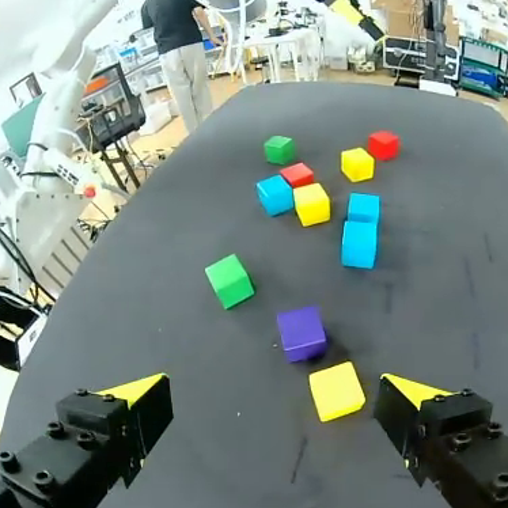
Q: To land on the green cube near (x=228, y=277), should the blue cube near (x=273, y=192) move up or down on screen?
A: down
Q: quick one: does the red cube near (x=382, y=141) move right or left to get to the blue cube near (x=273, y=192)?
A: left
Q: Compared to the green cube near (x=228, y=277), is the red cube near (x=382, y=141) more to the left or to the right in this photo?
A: right
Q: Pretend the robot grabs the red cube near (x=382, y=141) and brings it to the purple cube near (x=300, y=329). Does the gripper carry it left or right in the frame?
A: left
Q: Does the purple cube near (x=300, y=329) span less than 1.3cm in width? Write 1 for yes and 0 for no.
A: 0
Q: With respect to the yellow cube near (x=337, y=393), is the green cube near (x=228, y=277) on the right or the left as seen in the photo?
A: left
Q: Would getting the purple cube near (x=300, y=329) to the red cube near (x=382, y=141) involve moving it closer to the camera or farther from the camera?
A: farther
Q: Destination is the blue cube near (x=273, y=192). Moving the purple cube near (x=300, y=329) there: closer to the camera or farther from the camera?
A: farther
